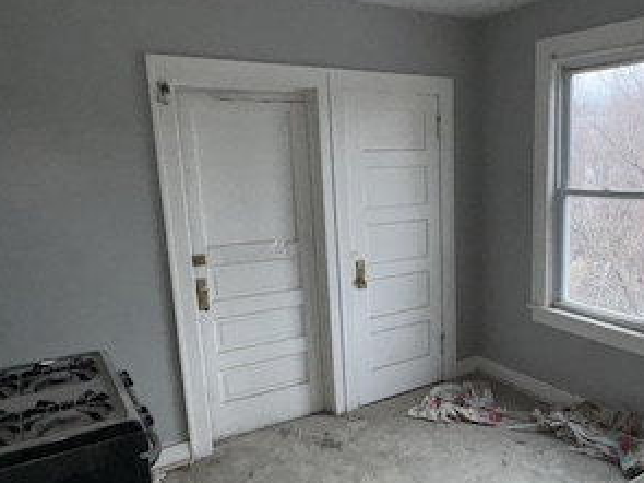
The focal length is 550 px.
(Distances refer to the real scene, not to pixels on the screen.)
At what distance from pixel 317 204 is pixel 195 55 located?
3.12 ft

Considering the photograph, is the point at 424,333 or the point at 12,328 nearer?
the point at 12,328

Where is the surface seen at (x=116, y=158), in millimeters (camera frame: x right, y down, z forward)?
(-875, -361, 2764)

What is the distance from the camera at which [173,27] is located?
9.17ft

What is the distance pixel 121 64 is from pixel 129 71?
0.04m

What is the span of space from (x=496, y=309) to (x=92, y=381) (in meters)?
2.54

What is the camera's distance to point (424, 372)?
364 centimetres

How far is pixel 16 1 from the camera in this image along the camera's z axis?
8.40 feet

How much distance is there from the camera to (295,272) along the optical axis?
329cm

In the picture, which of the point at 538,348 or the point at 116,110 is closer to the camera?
the point at 116,110

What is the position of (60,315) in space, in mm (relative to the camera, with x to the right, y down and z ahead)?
(-1110, 345, 2725)

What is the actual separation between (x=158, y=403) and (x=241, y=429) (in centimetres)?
52

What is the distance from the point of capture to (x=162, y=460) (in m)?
2.92

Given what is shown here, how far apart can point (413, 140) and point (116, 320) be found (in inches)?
74.7

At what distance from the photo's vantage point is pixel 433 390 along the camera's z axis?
3491 mm

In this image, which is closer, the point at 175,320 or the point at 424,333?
the point at 175,320

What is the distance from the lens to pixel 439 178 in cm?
349

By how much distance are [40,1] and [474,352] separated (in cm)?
311

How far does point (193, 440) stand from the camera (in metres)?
3.00

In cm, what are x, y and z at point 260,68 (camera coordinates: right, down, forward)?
(-26, -85, 295)

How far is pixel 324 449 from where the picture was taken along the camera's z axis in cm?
299
